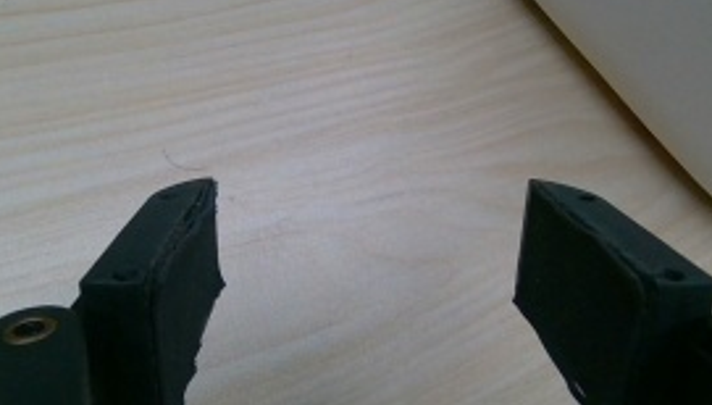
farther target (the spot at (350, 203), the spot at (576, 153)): The spot at (576, 153)
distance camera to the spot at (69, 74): 0.175 metres
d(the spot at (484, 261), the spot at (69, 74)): 0.140 metres
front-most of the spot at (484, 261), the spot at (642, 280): The spot at (642, 280)
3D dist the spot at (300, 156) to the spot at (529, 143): 0.076 metres
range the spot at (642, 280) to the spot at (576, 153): 0.138 metres
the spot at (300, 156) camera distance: 0.173 metres
